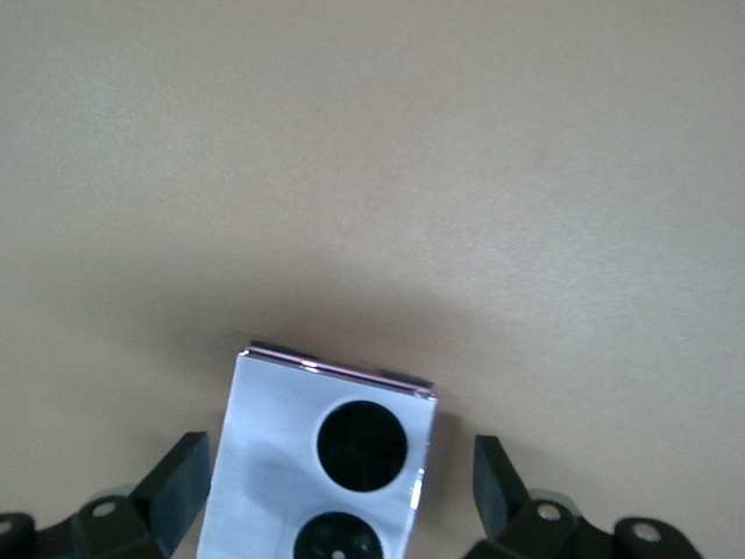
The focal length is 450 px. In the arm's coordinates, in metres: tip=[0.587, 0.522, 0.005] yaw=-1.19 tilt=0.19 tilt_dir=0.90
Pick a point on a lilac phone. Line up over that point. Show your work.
Lilac phone: at (316, 466)
Where the gripper would land: (345, 445)
Gap right in the picture ≈ -0.010 m
Gap up in the picture ≈ -0.006 m
Picture right, in the arm's axes = (cos(yaw), sin(yaw)) = (cos(-1.19), sin(-1.19)) = (0.372, -0.928)
Picture up, in the arm's axes = (-sin(yaw), cos(yaw)) = (0.928, 0.372)
Move = gap right × picture right + gap up × picture up = -0.010 × (0.372, -0.928) + (-0.006) × (0.928, 0.372) = (-0.009, 0.007) m
Target = tip + move = (0.587, 0.522) + (-0.009, 0.007) = (0.578, 0.529) m
Distance to move = √((-0.009)² + 0.007²) = 0.011 m
Lined up before moving (within 0.02 m)? 0.011 < 0.02, so yes
